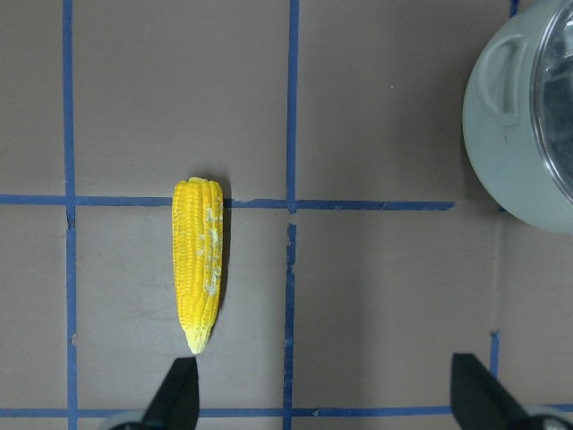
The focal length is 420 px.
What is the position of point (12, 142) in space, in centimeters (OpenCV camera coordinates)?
(-29.5, -7.9, 44.3)

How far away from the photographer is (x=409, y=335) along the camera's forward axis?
477mm

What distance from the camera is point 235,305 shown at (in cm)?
46.7

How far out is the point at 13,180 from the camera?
445mm

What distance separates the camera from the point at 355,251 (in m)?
0.468

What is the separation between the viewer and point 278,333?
1.543 feet

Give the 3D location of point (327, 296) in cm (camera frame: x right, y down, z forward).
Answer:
(4.3, 9.1, 47.0)

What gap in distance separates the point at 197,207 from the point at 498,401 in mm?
337

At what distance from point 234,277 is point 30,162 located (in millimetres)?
251

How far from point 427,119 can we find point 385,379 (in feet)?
0.982

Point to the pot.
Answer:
(524,125)

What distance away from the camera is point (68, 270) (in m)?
0.454

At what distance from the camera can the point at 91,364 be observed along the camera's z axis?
0.462 meters

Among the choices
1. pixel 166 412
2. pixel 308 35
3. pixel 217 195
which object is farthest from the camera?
pixel 308 35

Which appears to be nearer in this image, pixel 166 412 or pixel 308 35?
pixel 166 412

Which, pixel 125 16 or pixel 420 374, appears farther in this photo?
pixel 420 374

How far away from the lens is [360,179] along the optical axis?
46.3 cm

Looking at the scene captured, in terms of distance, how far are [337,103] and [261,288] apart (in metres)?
0.221
